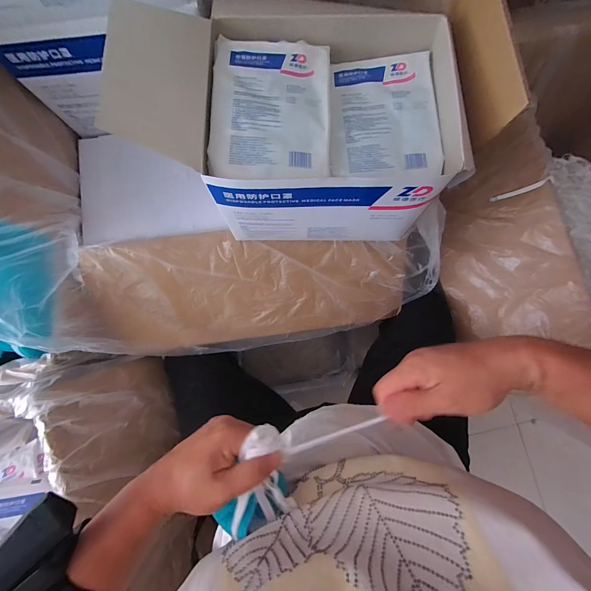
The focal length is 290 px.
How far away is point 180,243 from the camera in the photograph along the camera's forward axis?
458 millimetres

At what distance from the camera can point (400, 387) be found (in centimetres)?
25.0

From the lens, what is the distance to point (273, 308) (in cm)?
52.1

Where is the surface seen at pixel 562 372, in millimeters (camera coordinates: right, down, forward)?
(194, 56, 211)

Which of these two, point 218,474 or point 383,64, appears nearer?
point 218,474

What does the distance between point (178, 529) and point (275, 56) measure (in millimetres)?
682

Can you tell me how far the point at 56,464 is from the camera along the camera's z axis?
40.5 centimetres

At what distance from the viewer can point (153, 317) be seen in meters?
0.50

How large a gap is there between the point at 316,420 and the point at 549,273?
0.43 metres

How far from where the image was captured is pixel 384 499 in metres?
0.22

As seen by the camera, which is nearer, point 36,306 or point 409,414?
point 409,414

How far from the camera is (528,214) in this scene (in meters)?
0.47

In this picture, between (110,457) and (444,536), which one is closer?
(444,536)

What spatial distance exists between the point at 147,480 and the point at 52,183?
44.0 centimetres

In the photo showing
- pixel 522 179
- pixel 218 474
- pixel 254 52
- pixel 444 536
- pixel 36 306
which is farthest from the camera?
pixel 522 179

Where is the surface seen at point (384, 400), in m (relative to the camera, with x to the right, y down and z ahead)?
(0.078, 0.091, 0.253)

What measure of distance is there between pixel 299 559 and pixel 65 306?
451mm

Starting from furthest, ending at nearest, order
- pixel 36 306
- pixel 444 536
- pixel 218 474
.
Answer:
pixel 36 306
pixel 218 474
pixel 444 536

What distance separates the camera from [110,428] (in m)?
0.45

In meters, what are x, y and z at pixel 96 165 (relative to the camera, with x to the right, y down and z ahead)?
(-0.326, -0.213, 0.478)

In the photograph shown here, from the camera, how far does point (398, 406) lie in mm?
245

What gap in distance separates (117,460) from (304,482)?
13.26 inches

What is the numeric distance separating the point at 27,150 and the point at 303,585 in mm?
568
